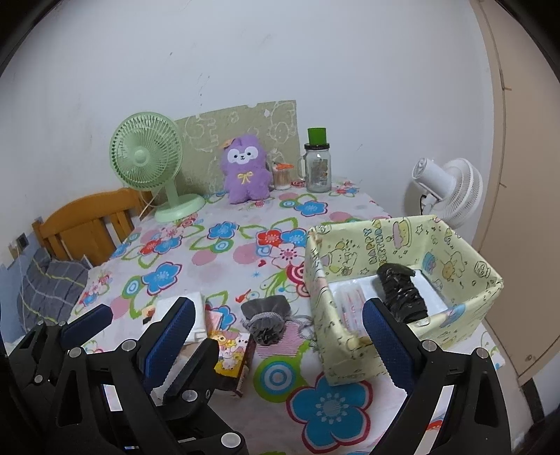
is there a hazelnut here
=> No.
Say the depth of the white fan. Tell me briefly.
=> Measured from the camera, the white fan is 57.2 cm away.
